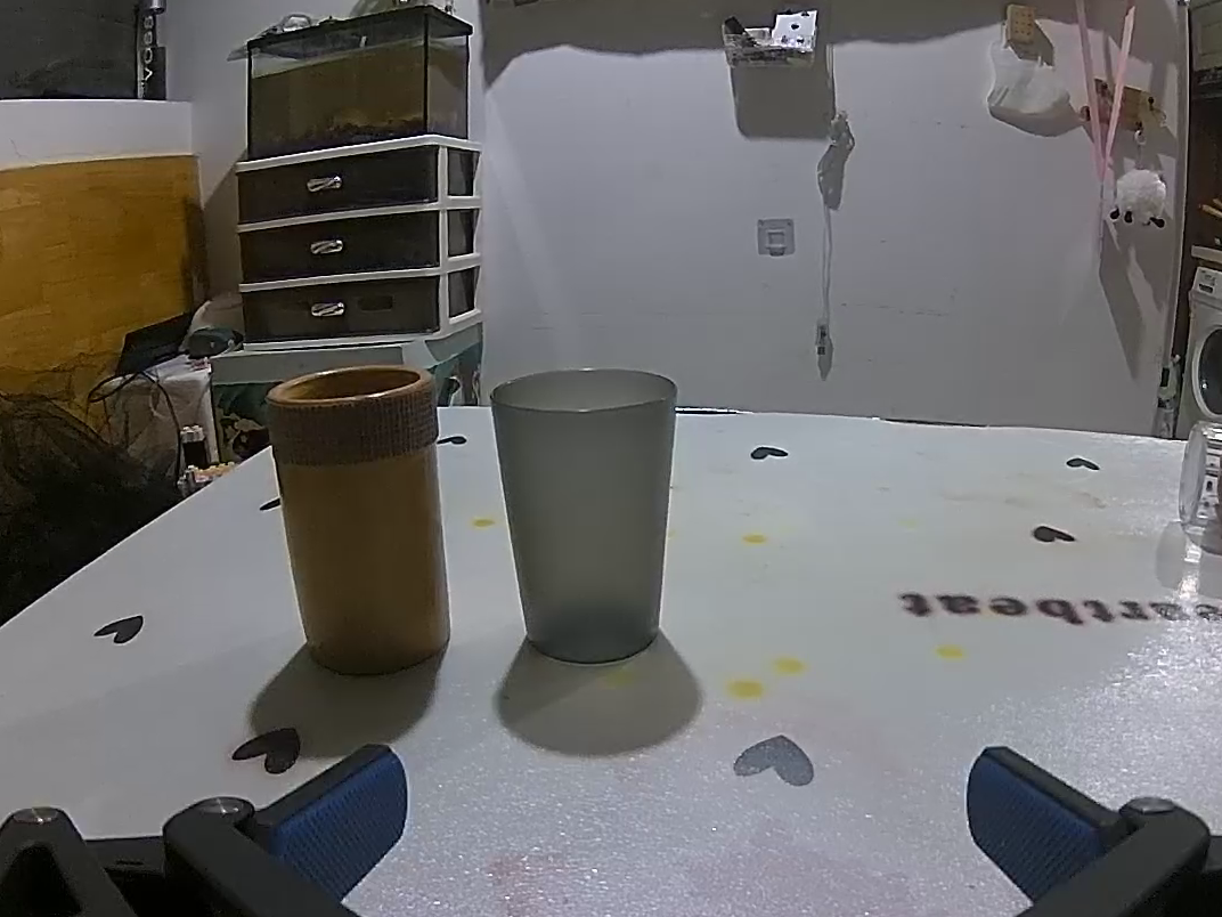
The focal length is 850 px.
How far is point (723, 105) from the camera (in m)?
1.148
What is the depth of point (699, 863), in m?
0.249
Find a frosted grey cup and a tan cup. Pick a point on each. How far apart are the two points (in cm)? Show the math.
Frosted grey cup: pixel (584, 440), depth ≈ 31.7 cm
Tan cup: pixel (349, 436), depth ≈ 30.4 cm
Gap in the image plane ≈ 9.0 cm
Depth gap = 31.7 - 30.4 = 1.3 cm
Total distance = √(gap in the image plane² + depth gap²) = √(9.0² + 1.3²) = 9.1 cm
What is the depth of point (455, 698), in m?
0.331
